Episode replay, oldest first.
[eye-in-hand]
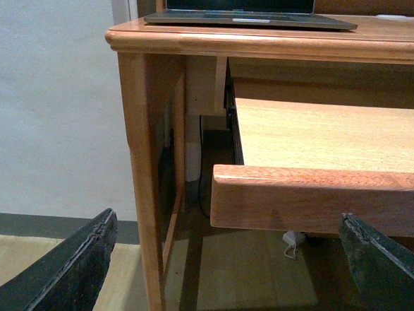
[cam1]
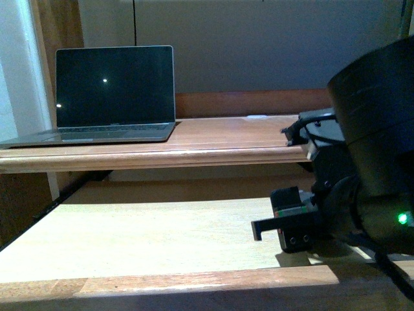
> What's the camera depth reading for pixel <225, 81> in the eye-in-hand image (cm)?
That's 36.8 cm.
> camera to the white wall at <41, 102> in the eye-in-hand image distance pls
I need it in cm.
69.2 cm.
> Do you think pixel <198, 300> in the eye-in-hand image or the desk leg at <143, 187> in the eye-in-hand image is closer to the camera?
The desk leg at <143, 187> in the eye-in-hand image is nearer the lens.
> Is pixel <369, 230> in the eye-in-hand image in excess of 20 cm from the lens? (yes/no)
No
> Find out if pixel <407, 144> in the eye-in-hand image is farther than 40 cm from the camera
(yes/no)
No
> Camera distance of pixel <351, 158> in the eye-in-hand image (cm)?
It's about 25.2 cm away.
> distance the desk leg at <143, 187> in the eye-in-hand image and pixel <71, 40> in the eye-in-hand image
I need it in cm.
~39.1 cm
